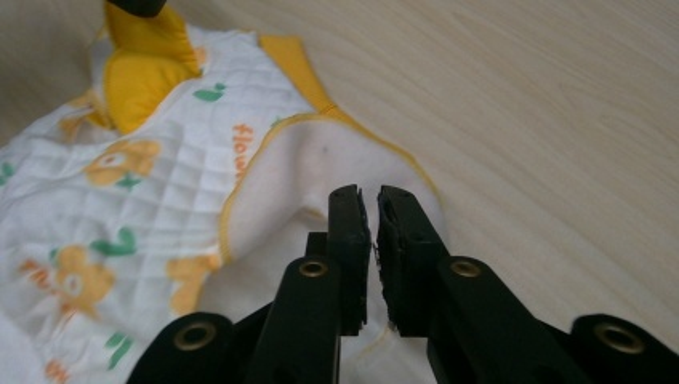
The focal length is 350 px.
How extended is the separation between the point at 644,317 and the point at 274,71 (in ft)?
0.650

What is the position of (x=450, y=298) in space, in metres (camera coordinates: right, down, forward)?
(0.019, 0.019, 0.060)

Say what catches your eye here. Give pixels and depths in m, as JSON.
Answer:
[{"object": "raised yellow sleeve", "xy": [148, 72], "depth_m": 0.169}, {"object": "garment", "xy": [120, 208], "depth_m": 0.140}]

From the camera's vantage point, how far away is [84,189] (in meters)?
0.145

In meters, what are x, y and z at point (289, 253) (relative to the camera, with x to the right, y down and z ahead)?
(-0.022, 0.027, 0.152)

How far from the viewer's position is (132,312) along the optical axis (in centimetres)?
12.1

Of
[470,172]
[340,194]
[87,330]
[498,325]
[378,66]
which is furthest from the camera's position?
[378,66]

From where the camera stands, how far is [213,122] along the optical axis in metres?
0.160

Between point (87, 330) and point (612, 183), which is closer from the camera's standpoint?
point (87, 330)

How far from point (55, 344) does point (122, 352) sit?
0.025 meters

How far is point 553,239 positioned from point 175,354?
0.162 meters

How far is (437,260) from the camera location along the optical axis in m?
0.072

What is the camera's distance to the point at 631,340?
0.054 m

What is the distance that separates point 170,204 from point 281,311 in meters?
0.103

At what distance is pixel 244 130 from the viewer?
0.156 metres

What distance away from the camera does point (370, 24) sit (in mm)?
207

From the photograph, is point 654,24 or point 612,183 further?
point 654,24

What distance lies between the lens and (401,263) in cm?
7.3
